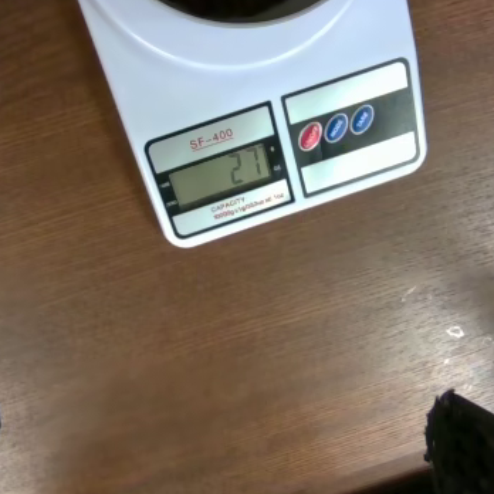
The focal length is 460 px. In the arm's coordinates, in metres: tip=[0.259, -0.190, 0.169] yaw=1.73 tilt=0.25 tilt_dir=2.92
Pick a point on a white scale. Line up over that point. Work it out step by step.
White scale: at (269, 107)
Going straight down, the gripper lands at: (189, 247)
Offset right in the image: about 0.040 m
Offset up in the image: about 0.074 m
Image right, in the arm's axes = (cos(yaw), sin(yaw)) = (cos(1.73), sin(1.73)) = (-0.159, 0.987)
Image up, in the arm's axes = (-sin(yaw), cos(yaw)) = (-0.987, -0.159)
Move = offset right * image right + offset up * image up = 0.040 * (-0.159, 0.987) + 0.074 * (-0.987, -0.159) = (-0.079, 0.028) m
Target = tip + move = (0.259, -0.190) + (-0.079, 0.028) = (0.180, -0.162) m
Length of the move = sqrt((-0.079)^2 + 0.028^2) = 0.084 m
Lined up to begin with (within 0.02 m)? 0.084 >= 0.02, so no
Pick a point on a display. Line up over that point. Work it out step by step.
Display: at (234, 171)
Going straight down, the gripper lands at: (189, 247)
Offset right in the image: about 0.024 m
Offset up in the image: about 0.042 m
Image right, in the arm's axes = (cos(yaw), sin(yaw)) = (cos(1.73), sin(1.73)) = (-0.159, 0.987)
Image up, in the arm's axes = (-sin(yaw), cos(yaw)) = (-0.987, -0.159)
Move = offset right * image right + offset up * image up = 0.024 * (-0.159, 0.987) + 0.042 * (-0.987, -0.159) = (-0.045, 0.017) m
Target = tip + move = (0.259, -0.190) + (-0.045, 0.017) = (0.214, -0.173) m
Length of the move = sqrt((-0.045)^2 + 0.017^2) = 0.048 m
Lined up to begin with (within 0.02 m)? 0.048 >= 0.02, so no
